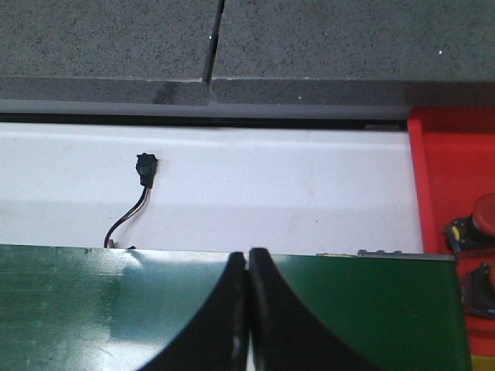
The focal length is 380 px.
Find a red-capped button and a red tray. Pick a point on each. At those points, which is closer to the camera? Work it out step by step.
Red-capped button: at (481, 216), depth ≈ 30.9 cm
Red tray: at (452, 162), depth ≈ 41.3 cm
Comparison: 30.9 < 41.3
Closer: red-capped button
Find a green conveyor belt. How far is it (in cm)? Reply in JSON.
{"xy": [363, 310], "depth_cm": 29.2}
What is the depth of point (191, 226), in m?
0.410
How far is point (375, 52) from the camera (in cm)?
37.7
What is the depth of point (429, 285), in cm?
29.6
